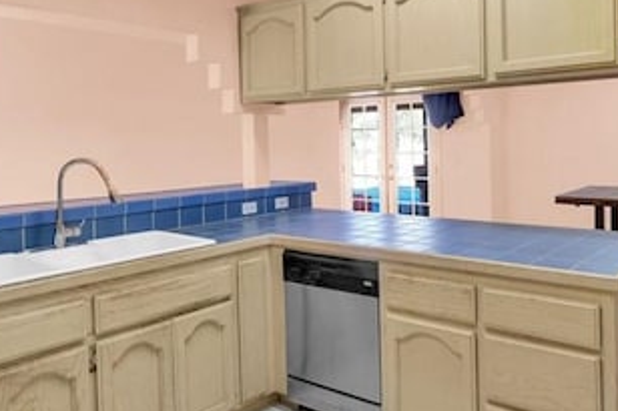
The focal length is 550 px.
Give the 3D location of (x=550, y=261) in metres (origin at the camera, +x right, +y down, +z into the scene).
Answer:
(0.81, 0.18, 1.77)

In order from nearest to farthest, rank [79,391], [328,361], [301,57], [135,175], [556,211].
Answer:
[79,391]
[328,361]
[301,57]
[135,175]
[556,211]

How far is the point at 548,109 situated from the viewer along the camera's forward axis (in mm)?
5050

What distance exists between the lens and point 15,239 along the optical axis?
2422 millimetres

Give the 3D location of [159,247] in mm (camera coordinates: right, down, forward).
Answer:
(-638, 169, 2595)

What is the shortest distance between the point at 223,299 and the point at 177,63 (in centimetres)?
223

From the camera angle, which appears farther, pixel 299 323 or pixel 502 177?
pixel 502 177

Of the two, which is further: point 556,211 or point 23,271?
point 556,211

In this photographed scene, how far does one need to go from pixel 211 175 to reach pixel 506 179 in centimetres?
327

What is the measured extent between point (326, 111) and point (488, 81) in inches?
126

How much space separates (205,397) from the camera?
94.7 inches

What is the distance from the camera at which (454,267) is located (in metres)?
1.93

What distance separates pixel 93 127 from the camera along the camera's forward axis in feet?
13.5

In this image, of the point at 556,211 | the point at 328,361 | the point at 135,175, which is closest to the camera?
the point at 328,361

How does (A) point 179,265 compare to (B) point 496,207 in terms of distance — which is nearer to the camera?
(A) point 179,265

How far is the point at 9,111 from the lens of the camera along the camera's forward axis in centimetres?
406

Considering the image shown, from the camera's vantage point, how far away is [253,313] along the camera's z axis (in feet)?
8.33

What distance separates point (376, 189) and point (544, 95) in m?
2.18

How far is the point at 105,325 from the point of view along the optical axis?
2077 mm

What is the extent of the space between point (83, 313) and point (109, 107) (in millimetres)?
2505

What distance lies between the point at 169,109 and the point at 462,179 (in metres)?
2.96

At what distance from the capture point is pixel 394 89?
258cm

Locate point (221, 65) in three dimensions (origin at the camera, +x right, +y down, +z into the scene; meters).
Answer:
(-0.49, -0.83, 3.24)
